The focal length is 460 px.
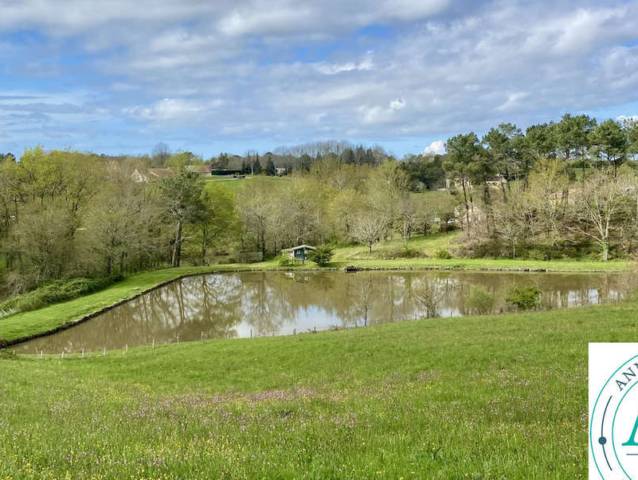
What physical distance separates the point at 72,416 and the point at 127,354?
18182 millimetres

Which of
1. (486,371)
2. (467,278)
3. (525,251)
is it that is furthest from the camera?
(525,251)

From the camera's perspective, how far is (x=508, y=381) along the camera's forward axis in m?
11.1

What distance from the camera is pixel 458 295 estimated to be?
4539cm

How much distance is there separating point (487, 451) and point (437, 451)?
1.95 feet

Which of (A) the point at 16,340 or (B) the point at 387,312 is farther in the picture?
(B) the point at 387,312

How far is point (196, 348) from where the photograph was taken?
2608cm

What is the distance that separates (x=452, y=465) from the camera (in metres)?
4.99

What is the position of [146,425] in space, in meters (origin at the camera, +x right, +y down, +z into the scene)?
(-2.93, 3.16, 8.34)

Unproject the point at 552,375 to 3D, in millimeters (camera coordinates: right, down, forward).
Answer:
(5803, 3368, 11213)

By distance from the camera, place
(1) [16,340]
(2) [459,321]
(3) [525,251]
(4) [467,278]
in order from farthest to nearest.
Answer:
(3) [525,251], (4) [467,278], (1) [16,340], (2) [459,321]

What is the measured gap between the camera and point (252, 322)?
4018 cm

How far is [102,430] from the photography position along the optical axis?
7.86 metres

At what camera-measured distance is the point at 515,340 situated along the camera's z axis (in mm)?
17626

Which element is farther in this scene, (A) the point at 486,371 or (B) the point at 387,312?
(B) the point at 387,312

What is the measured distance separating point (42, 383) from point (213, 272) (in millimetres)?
50631

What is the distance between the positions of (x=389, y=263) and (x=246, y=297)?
937 inches

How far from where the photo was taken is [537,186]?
222 feet

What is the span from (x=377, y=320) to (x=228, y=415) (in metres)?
29.9

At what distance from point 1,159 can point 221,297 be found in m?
50.4

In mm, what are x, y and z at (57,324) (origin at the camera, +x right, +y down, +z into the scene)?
(-20453, 6542, 38323)

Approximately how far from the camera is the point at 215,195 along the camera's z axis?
78970 mm
